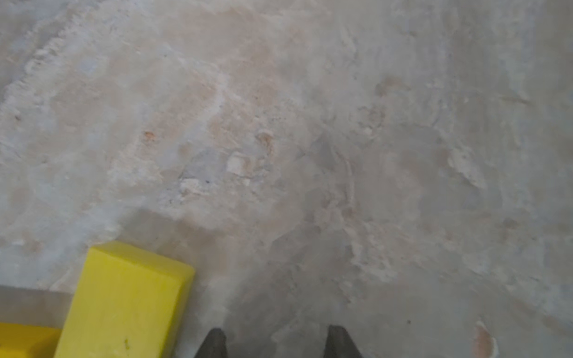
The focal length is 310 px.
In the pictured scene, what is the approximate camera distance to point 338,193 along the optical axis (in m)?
0.104

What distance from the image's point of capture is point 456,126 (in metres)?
0.105

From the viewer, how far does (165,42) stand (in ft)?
0.348

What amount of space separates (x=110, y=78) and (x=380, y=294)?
0.113 metres

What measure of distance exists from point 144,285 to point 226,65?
0.227 feet

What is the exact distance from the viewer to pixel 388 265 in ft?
0.338

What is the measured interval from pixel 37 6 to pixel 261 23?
0.264ft

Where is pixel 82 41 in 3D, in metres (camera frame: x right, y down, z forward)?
(-0.072, -0.046, 0.106)

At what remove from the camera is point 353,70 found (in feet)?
0.347

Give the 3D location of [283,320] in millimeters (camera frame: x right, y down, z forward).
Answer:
(-1, 42, 102)

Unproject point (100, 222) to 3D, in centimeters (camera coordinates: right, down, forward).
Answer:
(-6.2, 1.3, 10.3)

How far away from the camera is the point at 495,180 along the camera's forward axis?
104 mm

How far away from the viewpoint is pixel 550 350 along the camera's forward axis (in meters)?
0.102

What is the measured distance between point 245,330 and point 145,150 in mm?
64

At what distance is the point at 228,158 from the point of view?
10.4 centimetres

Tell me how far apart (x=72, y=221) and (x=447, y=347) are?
127mm

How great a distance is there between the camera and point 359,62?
106mm

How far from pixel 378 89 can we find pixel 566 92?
62 mm
